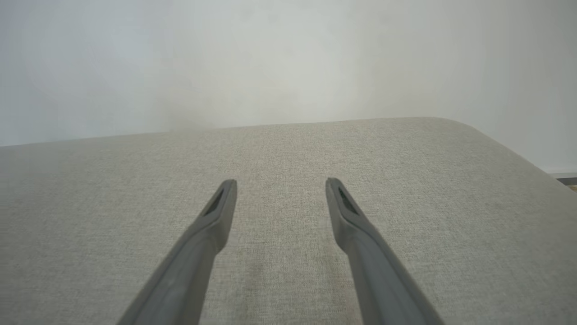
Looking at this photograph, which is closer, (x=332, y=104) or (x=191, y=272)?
(x=191, y=272)

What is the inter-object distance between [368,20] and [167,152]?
1.450ft

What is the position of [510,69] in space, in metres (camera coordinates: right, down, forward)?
(0.494, -0.247, 0.463)

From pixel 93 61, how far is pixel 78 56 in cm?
3.1

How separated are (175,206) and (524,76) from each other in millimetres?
744

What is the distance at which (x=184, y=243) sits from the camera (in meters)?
0.072

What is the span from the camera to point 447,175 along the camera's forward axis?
0.749 ft

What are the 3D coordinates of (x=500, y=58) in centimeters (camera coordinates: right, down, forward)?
(46.0, -26.5, 45.1)

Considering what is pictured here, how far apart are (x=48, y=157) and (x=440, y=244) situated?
48.7 centimetres

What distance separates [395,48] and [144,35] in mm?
518

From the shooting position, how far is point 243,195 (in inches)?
8.27

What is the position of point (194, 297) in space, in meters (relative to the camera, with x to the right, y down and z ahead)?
(-0.027, 0.034, 0.063)

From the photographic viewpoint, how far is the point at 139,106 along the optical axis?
1.699 feet

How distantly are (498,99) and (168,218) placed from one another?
714 mm

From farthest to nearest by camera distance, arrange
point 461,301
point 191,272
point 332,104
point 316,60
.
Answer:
point 332,104 > point 316,60 > point 461,301 > point 191,272

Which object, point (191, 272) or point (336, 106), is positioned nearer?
point (191, 272)

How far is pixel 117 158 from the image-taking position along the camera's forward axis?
0.943ft

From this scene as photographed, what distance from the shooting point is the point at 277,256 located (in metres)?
0.157

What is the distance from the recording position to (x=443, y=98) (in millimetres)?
504

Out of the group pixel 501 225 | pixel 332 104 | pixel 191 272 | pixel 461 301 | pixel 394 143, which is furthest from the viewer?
pixel 332 104

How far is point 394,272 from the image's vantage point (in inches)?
2.54

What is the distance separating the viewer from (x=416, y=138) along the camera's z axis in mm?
306

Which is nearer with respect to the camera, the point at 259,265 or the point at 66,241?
the point at 259,265
